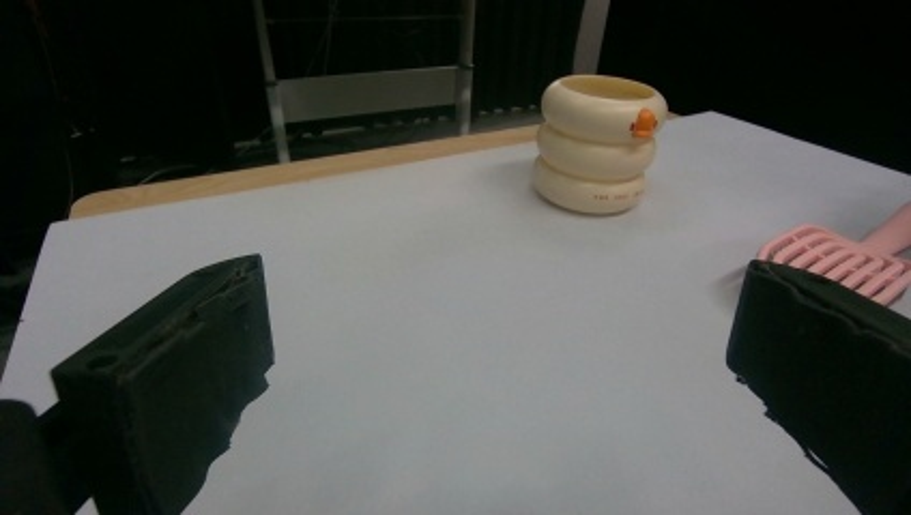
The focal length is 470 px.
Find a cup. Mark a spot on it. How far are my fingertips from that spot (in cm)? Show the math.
Where the fingertips would meet: at (498, 285), depth ~ 11.2 cm
Cup: at (600, 146), depth ~ 37.0 cm
Ahead = object depth - fingertip depth = 37.0 - 11.2 = 25.8 cm
Right of the fingertips ~ 10.6 cm
Down from the fingertips ~ -9.5 cm
Total distance = sqrt(ahead**2 + right**2 + down**2) = sqrt(25.8**2 + 10.6**2 + (-9.5)**2) = 29.5 cm
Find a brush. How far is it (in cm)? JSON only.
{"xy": [832, 258], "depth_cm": 30.5}
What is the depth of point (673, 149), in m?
0.556
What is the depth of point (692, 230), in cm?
39.5
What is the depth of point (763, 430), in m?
0.230
